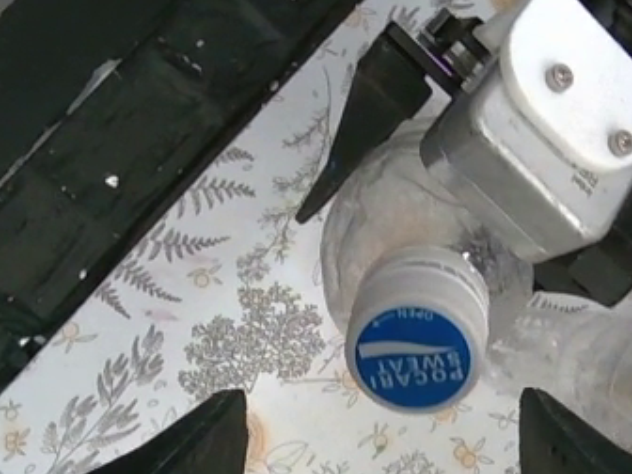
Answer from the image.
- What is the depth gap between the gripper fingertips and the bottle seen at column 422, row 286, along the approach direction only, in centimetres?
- Approximately 2.2cm.
